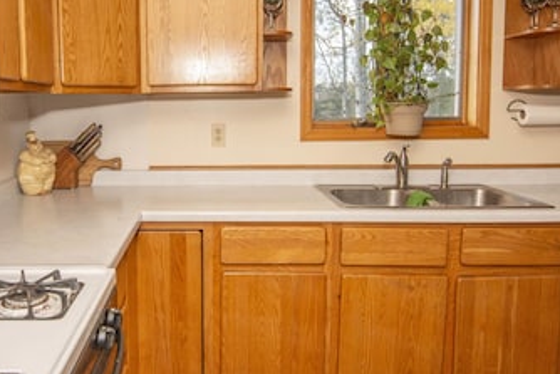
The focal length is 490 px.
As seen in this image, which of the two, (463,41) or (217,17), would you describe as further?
(463,41)

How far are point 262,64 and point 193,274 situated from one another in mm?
933

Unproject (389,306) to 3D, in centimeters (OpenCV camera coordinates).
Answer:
(40, 45, 203)

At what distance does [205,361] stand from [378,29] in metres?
1.58

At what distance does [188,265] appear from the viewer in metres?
1.91

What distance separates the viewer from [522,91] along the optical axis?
8.54ft

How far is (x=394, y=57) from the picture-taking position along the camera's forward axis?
2.24 m

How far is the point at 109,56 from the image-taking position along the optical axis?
1.91 m

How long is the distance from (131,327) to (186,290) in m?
0.28

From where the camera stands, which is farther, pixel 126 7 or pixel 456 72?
pixel 456 72

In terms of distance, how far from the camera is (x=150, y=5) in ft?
6.58

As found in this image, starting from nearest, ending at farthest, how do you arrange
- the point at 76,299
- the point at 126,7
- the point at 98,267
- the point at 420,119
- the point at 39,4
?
the point at 76,299 → the point at 98,267 → the point at 39,4 → the point at 126,7 → the point at 420,119

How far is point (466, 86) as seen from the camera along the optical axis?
8.61 feet

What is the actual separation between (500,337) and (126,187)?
169cm

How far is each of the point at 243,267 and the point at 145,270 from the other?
384mm

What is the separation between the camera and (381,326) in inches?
80.2

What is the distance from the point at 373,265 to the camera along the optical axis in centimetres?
201

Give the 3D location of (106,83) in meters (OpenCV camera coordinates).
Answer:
(-0.72, -0.43, 1.92)

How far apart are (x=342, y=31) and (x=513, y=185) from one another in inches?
43.7

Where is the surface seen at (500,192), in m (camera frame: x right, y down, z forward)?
(0.97, 0.01, 2.44)

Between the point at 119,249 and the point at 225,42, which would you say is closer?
the point at 119,249

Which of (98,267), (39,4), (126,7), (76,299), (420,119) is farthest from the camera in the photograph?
(420,119)

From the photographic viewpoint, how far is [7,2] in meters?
1.34
